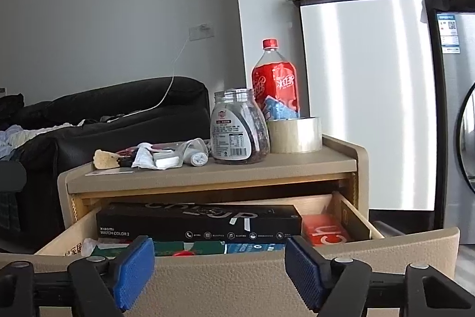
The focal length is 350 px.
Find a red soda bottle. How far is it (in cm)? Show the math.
Pixel: (275, 76)
Edge pixels: (251, 81), (296, 76)
Size in pixels = sqrt((296 - 251)^2 + (81 - 76)^2) = 45 px
Physical size: about 8.9 cm
Distance from the camera = focal length * physical size / size in pixels = 350 * 8.9 / 45 = 69.2 cm
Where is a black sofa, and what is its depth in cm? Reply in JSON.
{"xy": [114, 138], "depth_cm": 120.7}
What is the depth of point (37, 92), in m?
2.755
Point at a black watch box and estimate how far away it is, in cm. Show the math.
Pixel: (200, 222)
Edge pixels: (96, 221), (301, 224)
Size in pixels = sqrt((301 - 96)^2 + (224 - 221)^2) = 205 px
Physical size: about 27.3 cm
Distance from the camera = focal length * physical size / size in pixels = 350 * 27.3 / 205 = 46.6 cm
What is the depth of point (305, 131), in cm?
54.5
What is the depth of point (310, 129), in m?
0.548
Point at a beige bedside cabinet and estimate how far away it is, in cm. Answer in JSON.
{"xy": [209, 171], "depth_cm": 45.8}
